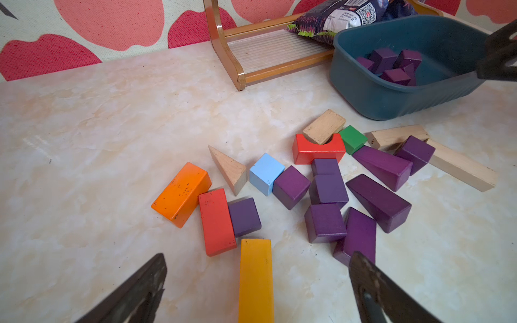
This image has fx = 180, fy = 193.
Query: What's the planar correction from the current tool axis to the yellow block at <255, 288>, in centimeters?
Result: 0.1 centimeters right / 7.5 centimeters down
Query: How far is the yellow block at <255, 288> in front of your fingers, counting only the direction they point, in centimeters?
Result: 2.8 centimeters
